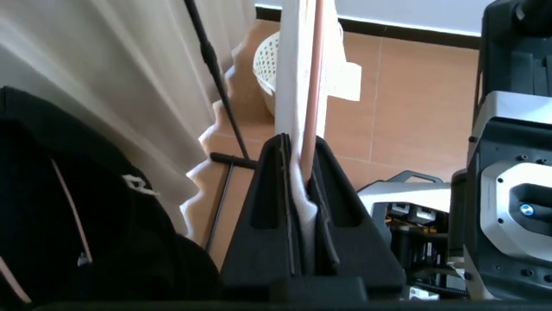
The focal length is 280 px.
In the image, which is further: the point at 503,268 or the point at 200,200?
the point at 200,200

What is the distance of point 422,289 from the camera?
95.4 centimetres

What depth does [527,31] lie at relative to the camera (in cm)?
47.3

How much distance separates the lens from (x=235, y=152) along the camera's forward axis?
4.729ft

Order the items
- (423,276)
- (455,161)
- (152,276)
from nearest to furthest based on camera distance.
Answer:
(152,276) < (423,276) < (455,161)

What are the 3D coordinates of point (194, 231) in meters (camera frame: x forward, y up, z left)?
(1.296, -0.351, 0.367)

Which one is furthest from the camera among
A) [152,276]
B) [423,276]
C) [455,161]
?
[455,161]

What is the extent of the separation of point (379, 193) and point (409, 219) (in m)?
0.17

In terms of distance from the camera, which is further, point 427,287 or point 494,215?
point 427,287

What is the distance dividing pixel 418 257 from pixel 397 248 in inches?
2.94

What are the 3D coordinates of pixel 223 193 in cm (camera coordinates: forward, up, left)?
(134.8, -17.6, 23.9)

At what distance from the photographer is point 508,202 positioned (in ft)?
1.29

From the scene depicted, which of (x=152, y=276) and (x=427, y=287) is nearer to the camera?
(x=152, y=276)

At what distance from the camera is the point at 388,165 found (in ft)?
4.49

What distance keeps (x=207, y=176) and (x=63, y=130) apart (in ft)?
3.35

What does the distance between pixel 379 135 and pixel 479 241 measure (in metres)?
1.10

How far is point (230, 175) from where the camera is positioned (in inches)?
54.69

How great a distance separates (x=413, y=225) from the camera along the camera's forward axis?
1.09 meters

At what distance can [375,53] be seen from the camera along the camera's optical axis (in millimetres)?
1613

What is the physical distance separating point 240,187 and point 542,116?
1120 mm

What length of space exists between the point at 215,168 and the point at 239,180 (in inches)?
5.51

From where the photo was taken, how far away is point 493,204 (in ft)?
1.31

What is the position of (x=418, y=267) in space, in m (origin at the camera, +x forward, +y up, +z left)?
(0.947, -0.380, -0.498)
